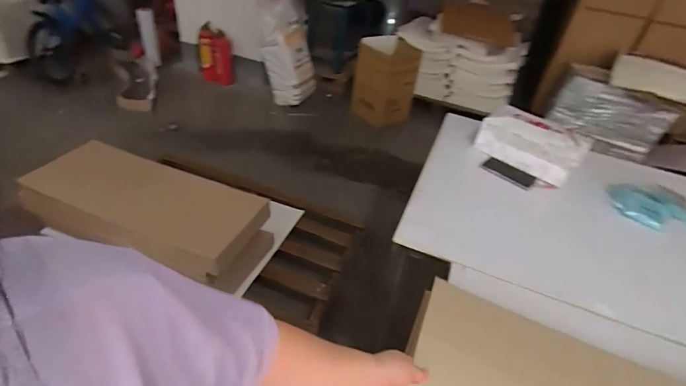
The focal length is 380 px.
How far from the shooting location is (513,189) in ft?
3.94

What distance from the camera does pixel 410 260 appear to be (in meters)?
1.65

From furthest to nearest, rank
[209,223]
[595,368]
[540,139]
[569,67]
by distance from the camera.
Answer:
[569,67] > [209,223] > [540,139] > [595,368]

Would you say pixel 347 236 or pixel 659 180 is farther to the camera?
pixel 347 236

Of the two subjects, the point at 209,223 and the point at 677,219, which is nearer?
the point at 677,219

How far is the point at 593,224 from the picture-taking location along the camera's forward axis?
112.8cm

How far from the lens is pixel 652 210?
3.599 feet

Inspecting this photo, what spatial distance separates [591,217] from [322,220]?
116.1cm

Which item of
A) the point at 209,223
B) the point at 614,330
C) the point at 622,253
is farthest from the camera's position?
the point at 209,223

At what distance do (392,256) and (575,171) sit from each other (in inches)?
30.85

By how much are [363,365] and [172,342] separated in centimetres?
31.8

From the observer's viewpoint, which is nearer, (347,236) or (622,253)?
(622,253)

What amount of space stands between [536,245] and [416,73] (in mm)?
1634

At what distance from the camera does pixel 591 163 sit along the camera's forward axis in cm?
119.4

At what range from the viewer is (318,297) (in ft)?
4.91

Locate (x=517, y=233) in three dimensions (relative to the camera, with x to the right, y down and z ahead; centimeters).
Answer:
(55.9, 13.0, 122.2)

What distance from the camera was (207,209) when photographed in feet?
4.95

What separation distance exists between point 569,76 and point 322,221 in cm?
188.3

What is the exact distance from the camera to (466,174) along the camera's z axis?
124.9cm

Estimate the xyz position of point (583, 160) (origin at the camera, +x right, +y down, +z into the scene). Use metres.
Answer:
(0.751, -0.102, 1.190)

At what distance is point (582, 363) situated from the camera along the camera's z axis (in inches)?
25.53

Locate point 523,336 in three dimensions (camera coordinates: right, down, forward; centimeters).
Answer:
(32.8, 25.9, 69.3)

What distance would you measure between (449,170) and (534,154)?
26.5cm
